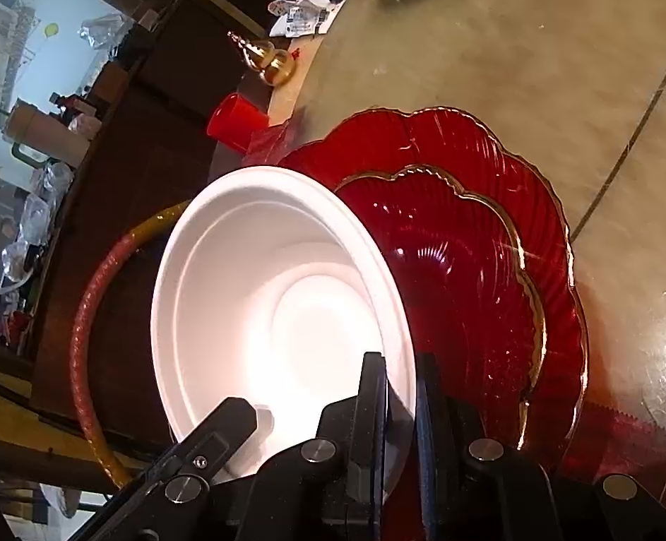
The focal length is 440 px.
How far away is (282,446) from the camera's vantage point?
6.81 inches

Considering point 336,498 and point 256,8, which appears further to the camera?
point 256,8

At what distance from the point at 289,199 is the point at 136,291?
0.945 m

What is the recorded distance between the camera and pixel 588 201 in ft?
0.557

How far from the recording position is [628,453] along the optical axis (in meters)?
0.110

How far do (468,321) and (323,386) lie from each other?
0.065 metres

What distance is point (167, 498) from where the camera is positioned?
67 mm

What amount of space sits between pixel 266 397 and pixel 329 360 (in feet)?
0.129

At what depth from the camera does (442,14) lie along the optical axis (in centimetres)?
29.2

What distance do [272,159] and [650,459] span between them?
33.0 centimetres

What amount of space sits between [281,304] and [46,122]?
1.083m

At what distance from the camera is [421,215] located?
6.50 inches

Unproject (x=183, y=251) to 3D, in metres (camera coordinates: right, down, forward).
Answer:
(-0.063, -0.008, 0.178)

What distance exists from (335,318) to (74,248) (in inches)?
38.42

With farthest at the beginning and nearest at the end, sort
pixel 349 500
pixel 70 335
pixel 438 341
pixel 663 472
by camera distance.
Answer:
1. pixel 70 335
2. pixel 438 341
3. pixel 663 472
4. pixel 349 500

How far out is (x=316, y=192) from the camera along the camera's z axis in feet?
0.417

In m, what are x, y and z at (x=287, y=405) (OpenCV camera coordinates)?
(-0.021, 0.057, 0.181)

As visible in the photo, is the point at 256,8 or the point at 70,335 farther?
the point at 256,8

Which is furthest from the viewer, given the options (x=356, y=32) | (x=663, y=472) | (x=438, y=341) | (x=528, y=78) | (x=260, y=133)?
(x=260, y=133)

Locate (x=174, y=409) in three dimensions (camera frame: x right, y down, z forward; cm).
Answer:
(-7.2, 6.1, 17.8)

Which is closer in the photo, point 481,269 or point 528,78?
point 481,269

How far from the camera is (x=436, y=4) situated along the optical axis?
0.989 ft

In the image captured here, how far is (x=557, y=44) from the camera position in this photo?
8.16 inches
